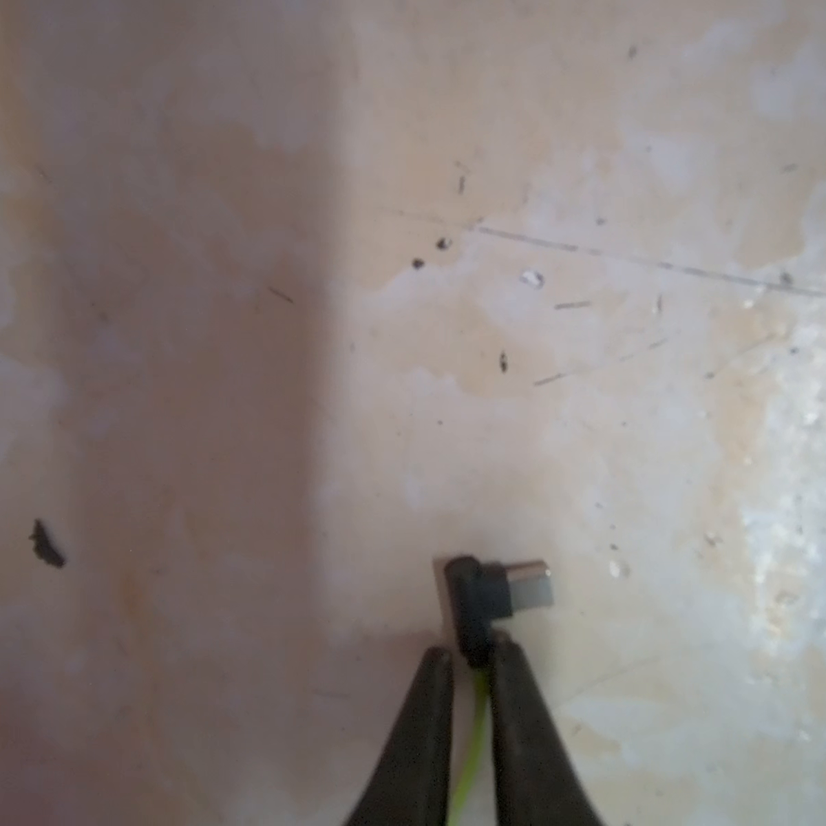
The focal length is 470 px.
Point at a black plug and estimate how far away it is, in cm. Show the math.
Location: (491, 589)
Opposite edges: (453, 617), (552, 596)
Apparent size = √((552 - 453)² + (617 - 596)²) = 101 px
Real size ≈ 1.9 cm
Distance from the camera = focal length · real size / apparent size = 470 · 1.9 / 101 = 8.8 cm
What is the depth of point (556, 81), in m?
0.072
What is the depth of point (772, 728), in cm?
8.8
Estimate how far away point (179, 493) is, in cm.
9.7
